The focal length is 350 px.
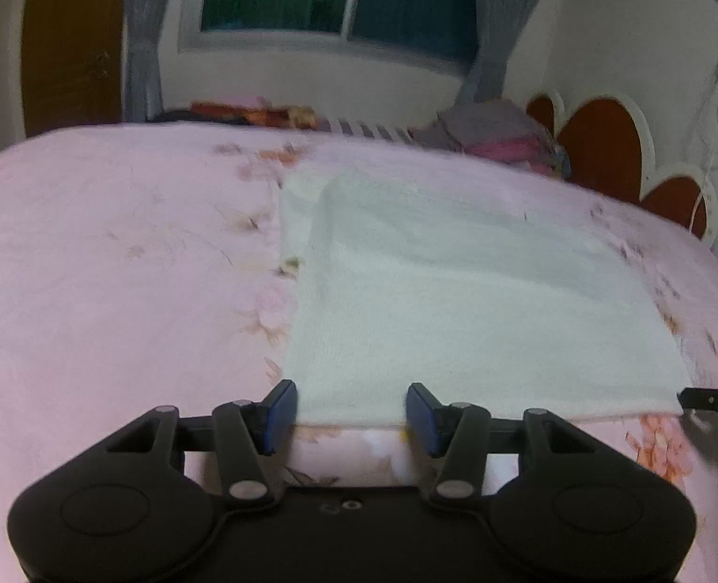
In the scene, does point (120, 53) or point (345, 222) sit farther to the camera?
point (120, 53)

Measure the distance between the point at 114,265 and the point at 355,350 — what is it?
177mm

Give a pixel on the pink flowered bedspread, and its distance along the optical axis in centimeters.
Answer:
(116, 270), 19.8 centimeters

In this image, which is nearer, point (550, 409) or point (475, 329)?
point (550, 409)

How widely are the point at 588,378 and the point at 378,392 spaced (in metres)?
0.156

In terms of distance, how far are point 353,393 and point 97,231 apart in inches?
9.54

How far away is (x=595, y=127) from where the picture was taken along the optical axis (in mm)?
1230

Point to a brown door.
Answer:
(73, 57)

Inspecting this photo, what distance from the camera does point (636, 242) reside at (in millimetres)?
481

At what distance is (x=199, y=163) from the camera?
34.3cm

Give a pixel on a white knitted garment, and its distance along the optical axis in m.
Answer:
(466, 293), 0.250 m

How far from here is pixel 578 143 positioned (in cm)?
135.8

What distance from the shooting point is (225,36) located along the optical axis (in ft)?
4.534

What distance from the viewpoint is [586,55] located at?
125.3 cm

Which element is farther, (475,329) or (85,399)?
(475,329)

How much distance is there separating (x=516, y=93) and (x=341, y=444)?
2.236 metres

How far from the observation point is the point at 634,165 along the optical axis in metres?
1.044

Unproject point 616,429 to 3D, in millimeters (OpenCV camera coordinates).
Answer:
(170, 88, 170)

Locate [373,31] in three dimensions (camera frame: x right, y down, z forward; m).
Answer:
(0.083, -1.421, 1.521)

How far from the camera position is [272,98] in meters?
1.648
